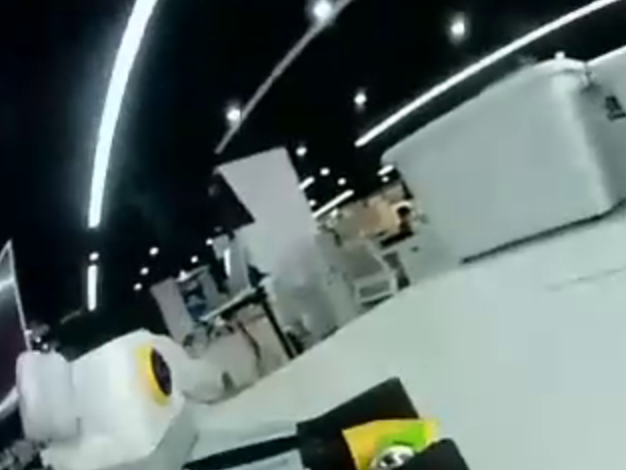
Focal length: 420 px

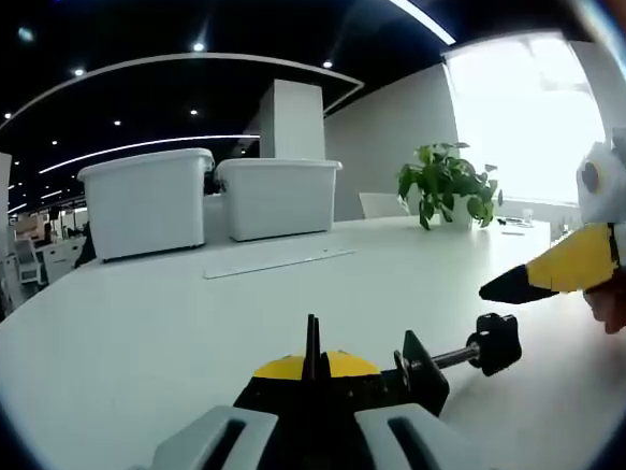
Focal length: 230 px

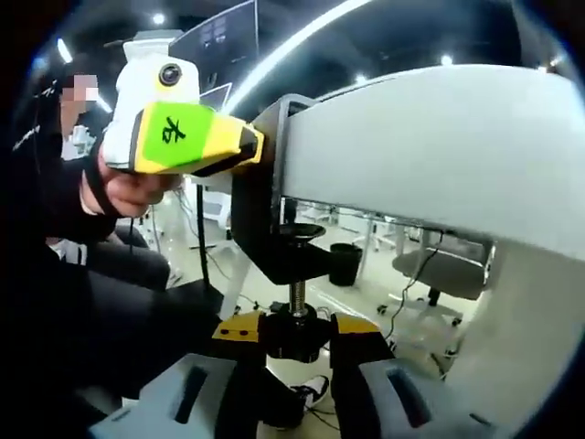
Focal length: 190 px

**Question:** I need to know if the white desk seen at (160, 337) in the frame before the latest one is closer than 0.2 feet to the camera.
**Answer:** No.

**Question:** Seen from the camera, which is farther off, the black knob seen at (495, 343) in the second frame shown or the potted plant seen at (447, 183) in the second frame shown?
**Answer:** The potted plant.

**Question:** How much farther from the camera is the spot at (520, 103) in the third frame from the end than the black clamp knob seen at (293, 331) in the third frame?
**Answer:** 1.7 feet.

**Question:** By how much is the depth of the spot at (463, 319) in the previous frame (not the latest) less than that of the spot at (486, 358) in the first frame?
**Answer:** 0.4 feet.

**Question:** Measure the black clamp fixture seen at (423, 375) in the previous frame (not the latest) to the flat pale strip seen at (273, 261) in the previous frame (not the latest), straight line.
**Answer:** 1.2 feet.

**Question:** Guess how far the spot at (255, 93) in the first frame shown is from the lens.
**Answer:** 13.2 feet.

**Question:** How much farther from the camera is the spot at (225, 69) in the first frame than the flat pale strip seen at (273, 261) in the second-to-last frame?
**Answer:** 10.3 feet.

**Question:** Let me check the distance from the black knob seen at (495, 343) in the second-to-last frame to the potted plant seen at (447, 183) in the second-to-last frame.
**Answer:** 2.4 feet.

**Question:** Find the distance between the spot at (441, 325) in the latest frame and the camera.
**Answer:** 2.6 feet.

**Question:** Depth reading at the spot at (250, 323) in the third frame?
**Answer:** 0.3 feet.

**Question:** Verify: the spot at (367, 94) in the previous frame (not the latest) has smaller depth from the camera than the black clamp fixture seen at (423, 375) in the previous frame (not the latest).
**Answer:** No.

